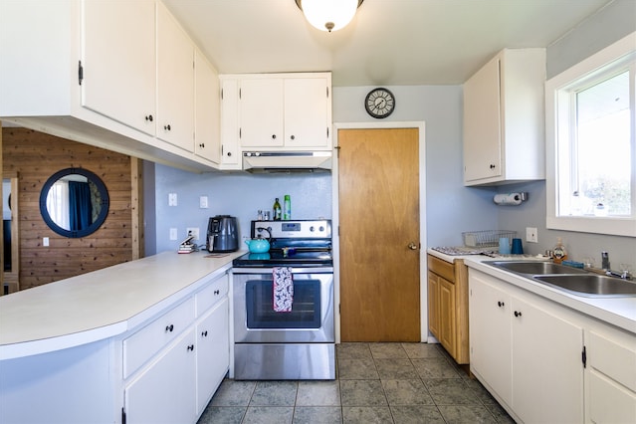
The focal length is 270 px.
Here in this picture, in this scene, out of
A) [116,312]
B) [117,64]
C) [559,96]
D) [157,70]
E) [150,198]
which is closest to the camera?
[116,312]

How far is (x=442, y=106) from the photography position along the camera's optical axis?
259 centimetres

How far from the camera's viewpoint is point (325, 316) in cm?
194

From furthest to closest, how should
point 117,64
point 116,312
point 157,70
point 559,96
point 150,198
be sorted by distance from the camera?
point 150,198 → point 559,96 → point 157,70 → point 117,64 → point 116,312

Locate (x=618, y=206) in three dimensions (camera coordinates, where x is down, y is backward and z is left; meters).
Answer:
(-0.03, -1.53, -1.70)

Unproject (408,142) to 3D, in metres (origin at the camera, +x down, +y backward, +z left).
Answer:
(-0.66, -2.58, -0.86)

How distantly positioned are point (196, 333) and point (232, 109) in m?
1.74

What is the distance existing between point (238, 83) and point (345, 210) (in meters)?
1.46

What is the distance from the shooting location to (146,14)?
4.53ft

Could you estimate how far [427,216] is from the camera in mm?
2589

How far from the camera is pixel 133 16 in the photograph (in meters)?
1.29

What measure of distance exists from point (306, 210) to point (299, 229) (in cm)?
22

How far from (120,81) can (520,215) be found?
9.29 feet

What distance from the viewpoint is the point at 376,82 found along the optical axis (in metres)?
2.49

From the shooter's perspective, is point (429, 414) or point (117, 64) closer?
point (117, 64)

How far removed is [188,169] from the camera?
2459mm

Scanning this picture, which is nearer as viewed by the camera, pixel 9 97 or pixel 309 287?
pixel 9 97

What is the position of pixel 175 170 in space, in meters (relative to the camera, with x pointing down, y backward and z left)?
(-0.39, -2.57, 1.35)

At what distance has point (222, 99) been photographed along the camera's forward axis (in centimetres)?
230

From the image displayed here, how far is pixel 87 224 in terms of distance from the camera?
3.73 metres

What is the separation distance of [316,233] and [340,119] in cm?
111

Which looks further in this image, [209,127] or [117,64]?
[209,127]

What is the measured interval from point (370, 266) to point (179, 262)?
1.62m
